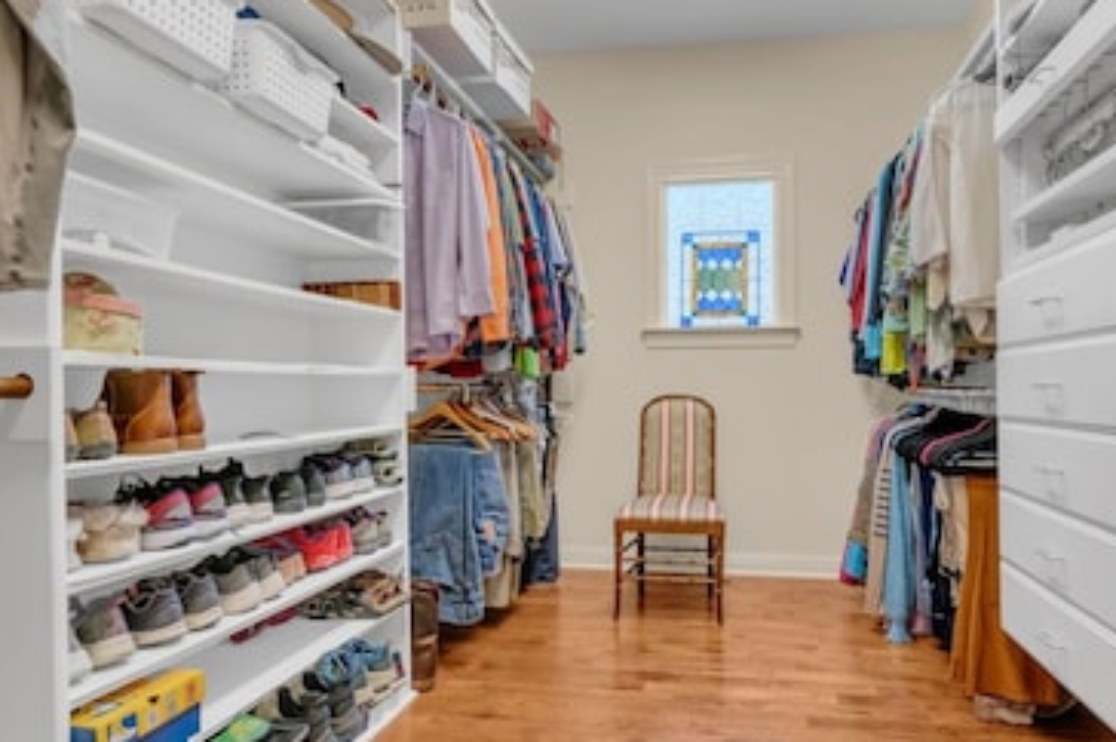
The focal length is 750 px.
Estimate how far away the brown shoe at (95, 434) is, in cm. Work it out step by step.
Edges: (97, 401), (97, 459)
True size across the view ≈ 9.1 cm
Size in the image = 459 − 401 = 58 px
Depth = focal length × true size ÷ size in the image = 750 × 9.1 ÷ 58 = 117.7 cm
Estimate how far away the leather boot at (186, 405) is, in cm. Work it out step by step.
Edges: (183, 370), (193, 449)
True size across the view ≈ 14.9 cm
Size in the image = √((193 − 183)² + (449 − 370)²) = 80 px
Depth = focal length × true size ÷ size in the image = 750 × 14.9 ÷ 80 = 139.7 cm
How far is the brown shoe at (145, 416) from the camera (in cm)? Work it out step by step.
Edges: (141, 370), (141, 453)
True size across the view ≈ 14.7 cm
Size in the image = 453 − 370 = 83 px
Depth = focal length × true size ÷ size in the image = 750 × 14.7 ÷ 83 = 132.8 cm
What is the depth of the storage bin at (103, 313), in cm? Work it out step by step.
Edges: (97, 275), (97, 352)
True size across the view ≈ 12.3 cm
Size in the image = 352 − 275 = 77 px
Depth = focal length × true size ÷ size in the image = 750 × 12.3 ÷ 77 = 119.8 cm
